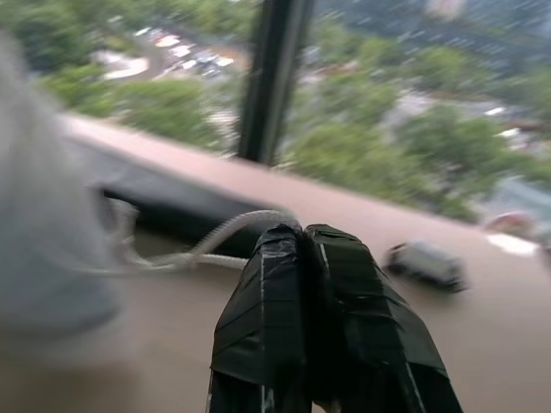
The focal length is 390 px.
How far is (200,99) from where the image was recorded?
1.015 metres

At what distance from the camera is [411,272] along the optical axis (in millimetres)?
377

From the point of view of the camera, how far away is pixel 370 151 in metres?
1.009

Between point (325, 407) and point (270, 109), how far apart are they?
3.185 feet

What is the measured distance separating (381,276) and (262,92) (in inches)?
37.32

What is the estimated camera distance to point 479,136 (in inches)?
37.31

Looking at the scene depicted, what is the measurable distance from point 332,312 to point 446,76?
0.982 m

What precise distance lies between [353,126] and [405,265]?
666mm

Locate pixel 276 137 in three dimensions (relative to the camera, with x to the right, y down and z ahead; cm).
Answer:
(0.3, -18.2, 103.3)

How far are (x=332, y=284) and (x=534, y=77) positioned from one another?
40.61 inches

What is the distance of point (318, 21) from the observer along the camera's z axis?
0.891m

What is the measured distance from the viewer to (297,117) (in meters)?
1.002

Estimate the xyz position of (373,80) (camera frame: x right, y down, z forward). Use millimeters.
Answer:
(230, -298, 935)

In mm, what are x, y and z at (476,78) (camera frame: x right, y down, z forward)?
(455, -290, 902)

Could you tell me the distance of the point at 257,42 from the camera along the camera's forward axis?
3.010 feet

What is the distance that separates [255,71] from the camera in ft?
3.117

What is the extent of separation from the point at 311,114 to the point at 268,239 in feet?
3.090

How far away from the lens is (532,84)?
34.87 inches
